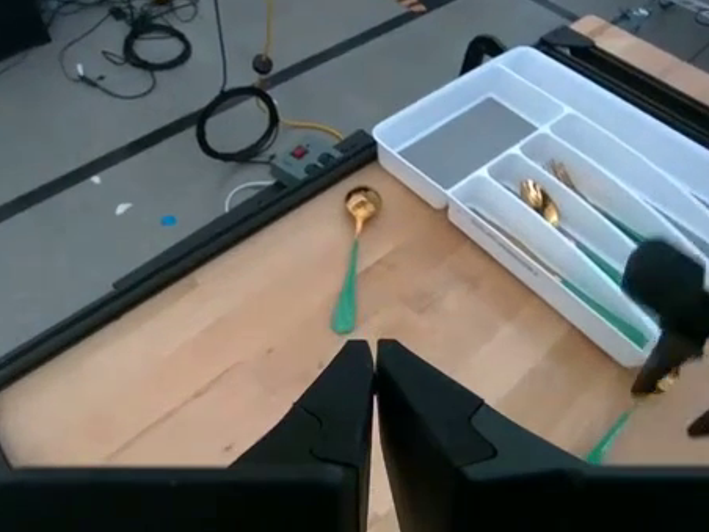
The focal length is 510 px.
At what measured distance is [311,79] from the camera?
6.770 ft

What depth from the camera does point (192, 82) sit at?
6.624 ft

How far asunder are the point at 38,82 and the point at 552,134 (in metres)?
2.104

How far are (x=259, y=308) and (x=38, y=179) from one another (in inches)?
61.50

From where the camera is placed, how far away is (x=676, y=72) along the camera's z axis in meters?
0.782

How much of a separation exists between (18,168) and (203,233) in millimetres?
1562

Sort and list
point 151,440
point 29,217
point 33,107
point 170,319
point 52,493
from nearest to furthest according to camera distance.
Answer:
1. point 52,493
2. point 151,440
3. point 170,319
4. point 29,217
5. point 33,107

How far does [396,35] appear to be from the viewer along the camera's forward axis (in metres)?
2.279

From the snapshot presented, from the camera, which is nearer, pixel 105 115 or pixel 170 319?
pixel 170 319

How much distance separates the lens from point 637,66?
0.787 m

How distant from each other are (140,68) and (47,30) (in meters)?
0.500

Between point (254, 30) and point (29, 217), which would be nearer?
point (29, 217)

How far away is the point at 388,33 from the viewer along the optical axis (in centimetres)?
228.3

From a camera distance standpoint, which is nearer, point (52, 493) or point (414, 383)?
point (52, 493)

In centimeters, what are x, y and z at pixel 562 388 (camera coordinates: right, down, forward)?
(19.5, 11.6, 48.8)

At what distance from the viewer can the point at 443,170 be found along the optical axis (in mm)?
631

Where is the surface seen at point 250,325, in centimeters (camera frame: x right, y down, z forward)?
(-10.3, 5.9, 49.4)

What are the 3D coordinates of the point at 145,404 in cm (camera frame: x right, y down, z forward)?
(-18.8, 12.4, 43.9)

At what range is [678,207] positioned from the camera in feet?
1.989

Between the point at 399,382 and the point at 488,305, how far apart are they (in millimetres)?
470

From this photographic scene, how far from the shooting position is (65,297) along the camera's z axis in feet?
4.640

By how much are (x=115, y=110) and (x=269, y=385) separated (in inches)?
70.98

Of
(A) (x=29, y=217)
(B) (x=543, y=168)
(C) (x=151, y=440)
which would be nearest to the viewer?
(C) (x=151, y=440)
